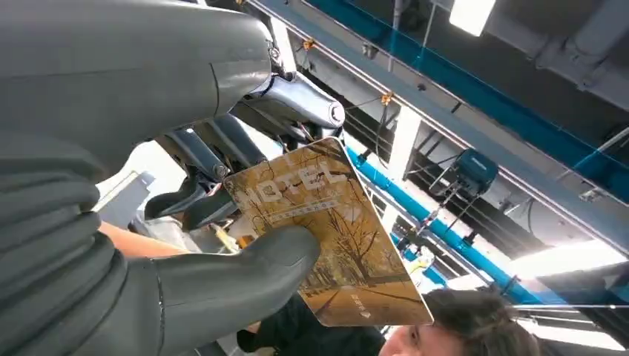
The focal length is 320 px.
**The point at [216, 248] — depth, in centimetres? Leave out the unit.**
260.2

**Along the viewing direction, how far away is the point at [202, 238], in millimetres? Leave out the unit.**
2607

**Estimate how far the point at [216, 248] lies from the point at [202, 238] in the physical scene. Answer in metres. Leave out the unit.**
0.141

